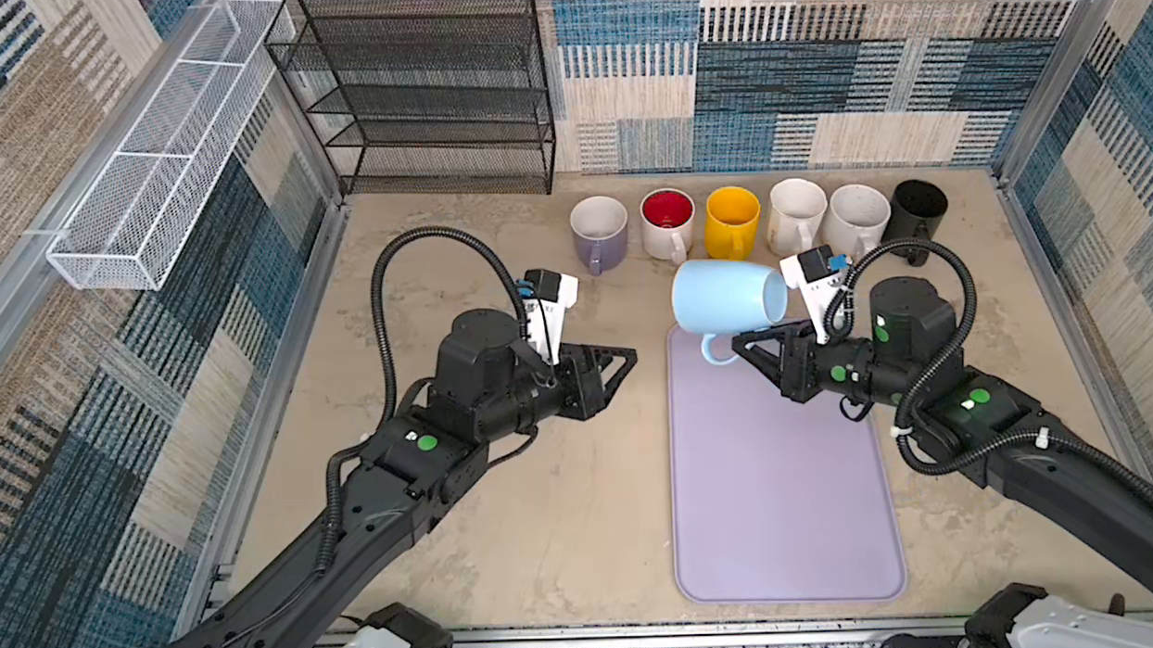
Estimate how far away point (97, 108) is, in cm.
74.4
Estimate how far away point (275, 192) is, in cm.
109.8
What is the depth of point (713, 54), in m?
1.095
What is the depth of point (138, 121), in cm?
75.1
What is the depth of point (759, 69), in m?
1.119
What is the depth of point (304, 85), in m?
1.111
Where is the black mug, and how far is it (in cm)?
(918, 205), 107.0 cm
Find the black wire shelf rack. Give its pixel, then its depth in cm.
(410, 89), 112.4 cm
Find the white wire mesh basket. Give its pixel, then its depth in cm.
(128, 233), 71.3 cm
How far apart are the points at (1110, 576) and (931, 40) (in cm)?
80.3
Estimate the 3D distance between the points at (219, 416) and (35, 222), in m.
0.369
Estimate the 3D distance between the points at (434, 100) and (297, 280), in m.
0.372
